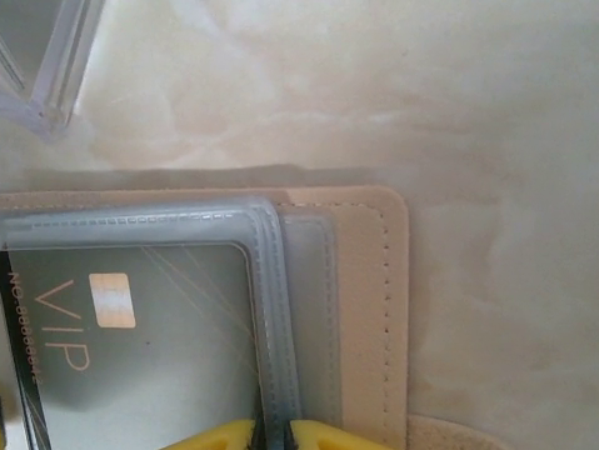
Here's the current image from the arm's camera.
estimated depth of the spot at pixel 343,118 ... 0.083 m.
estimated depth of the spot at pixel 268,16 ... 0.083 m.
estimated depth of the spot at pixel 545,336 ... 0.079 m.
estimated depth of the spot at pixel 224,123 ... 0.089 m.
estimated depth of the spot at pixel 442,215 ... 0.081 m.
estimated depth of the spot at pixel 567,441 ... 0.081 m.
